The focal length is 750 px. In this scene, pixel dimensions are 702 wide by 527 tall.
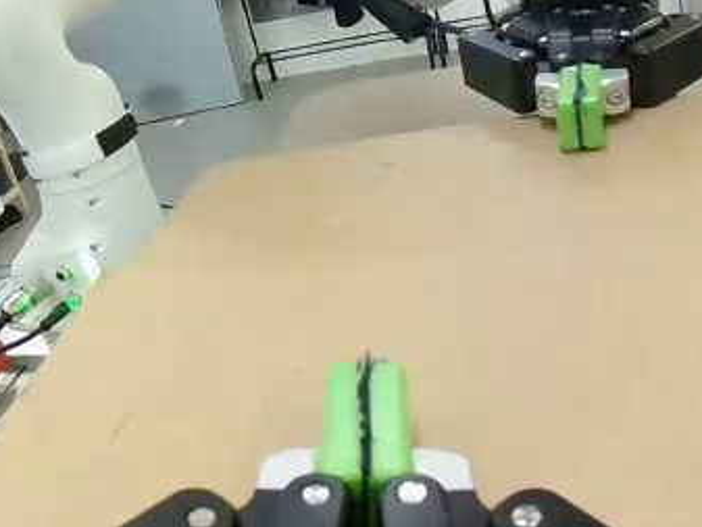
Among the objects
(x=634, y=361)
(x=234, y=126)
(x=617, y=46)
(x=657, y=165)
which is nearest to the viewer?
(x=634, y=361)

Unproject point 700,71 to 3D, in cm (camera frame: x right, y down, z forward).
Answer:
(16.8, -8.8, 32.0)

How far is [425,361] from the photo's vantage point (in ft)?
0.57

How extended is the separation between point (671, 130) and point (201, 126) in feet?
12.20

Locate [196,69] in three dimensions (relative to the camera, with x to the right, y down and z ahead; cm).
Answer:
(-84.3, -105.3, 390.6)

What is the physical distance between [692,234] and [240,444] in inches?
5.27

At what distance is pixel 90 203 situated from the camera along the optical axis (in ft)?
2.22

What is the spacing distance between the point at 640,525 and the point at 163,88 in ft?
13.61

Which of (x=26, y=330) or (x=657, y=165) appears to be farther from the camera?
(x=26, y=330)

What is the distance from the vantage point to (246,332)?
0.667ft

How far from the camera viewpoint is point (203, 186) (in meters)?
0.35

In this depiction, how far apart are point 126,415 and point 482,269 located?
0.339 ft

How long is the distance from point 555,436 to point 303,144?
1.805ft

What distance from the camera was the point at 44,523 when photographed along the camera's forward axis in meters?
0.15

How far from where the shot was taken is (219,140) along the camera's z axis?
11.571 feet

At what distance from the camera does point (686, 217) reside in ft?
0.67

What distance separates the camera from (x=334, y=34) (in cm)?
406.0

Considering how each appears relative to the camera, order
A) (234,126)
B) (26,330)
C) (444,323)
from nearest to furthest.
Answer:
(444,323) → (26,330) → (234,126)

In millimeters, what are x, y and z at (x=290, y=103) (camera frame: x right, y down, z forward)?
(-314, -834, 3805)

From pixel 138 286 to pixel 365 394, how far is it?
0.12m

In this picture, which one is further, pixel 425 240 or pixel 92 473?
pixel 425 240

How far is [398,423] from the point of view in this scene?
0.13 metres

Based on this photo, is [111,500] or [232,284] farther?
[232,284]
